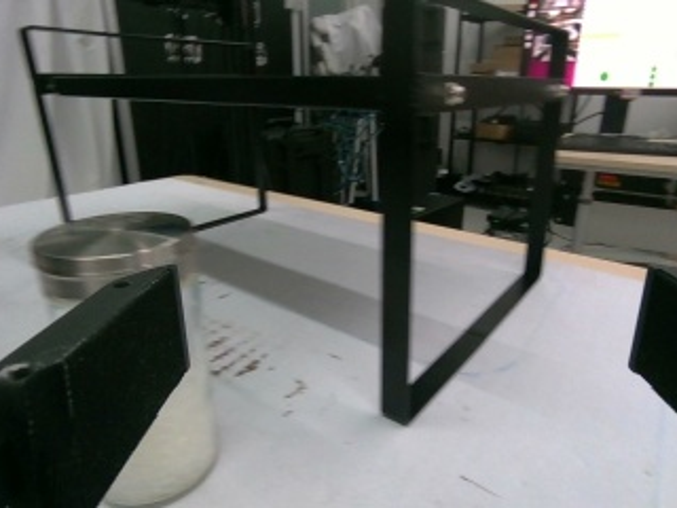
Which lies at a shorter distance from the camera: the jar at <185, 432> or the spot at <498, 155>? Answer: the jar at <185, 432>
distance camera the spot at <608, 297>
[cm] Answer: ~32.8 centimeters
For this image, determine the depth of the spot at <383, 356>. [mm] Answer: ~202 millimeters
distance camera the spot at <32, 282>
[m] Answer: ~0.361 meters
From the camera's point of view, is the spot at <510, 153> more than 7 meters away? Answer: no
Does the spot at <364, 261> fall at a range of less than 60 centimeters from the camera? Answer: yes
